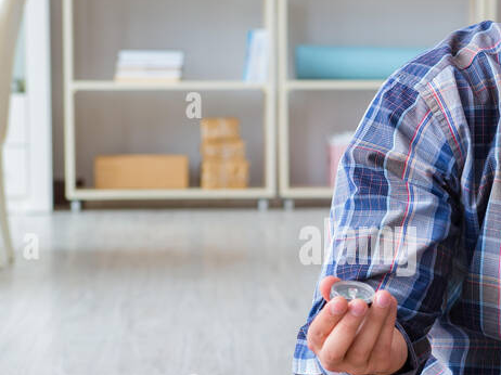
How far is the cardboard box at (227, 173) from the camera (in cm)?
598.0
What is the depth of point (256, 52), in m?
5.992
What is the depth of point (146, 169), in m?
5.957
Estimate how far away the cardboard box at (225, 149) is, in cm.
597.3
